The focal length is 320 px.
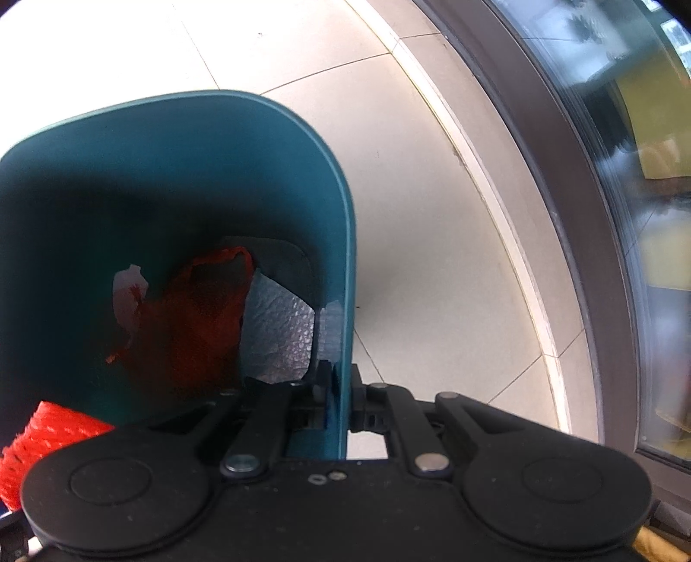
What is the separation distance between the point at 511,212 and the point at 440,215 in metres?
0.13

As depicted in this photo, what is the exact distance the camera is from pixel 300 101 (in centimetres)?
35.5

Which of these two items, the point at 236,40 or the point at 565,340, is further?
the point at 565,340

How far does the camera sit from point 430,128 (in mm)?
404

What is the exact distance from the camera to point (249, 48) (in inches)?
13.05

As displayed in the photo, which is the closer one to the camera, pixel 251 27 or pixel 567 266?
pixel 251 27

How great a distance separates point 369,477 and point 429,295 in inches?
14.79

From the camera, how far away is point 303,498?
50 mm

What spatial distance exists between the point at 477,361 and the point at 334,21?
0.55m

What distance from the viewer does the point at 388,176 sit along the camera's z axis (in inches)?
15.43

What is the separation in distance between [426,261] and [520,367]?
0.803 ft

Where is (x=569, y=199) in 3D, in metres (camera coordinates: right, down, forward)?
(0.362, -0.166, 0.433)

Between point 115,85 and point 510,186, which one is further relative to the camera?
point 510,186

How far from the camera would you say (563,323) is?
0.49 meters

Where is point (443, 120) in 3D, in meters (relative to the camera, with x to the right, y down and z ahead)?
(0.139, -0.264, 0.414)

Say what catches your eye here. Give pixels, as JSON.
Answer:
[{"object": "red net", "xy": [198, 320]}, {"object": "orange sleeve", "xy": [51, 427]}]

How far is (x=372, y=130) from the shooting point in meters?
0.38

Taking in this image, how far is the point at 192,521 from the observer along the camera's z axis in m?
0.04
